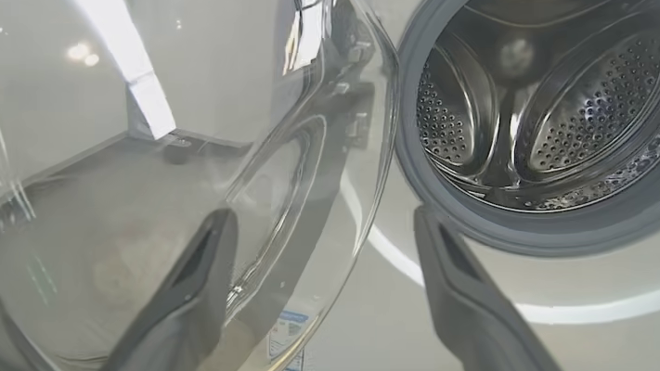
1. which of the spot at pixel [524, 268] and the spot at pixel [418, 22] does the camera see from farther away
The farther one is the spot at pixel [524, 268].
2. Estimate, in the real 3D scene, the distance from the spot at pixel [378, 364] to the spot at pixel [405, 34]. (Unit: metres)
Just about 0.404 metres.
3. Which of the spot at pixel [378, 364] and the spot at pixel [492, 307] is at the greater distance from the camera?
The spot at pixel [378, 364] lies farther out.
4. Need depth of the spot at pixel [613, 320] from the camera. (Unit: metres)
Its depth is about 0.486 metres.
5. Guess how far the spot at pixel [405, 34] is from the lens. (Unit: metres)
The camera is 0.423 metres from the spot at pixel [405, 34].
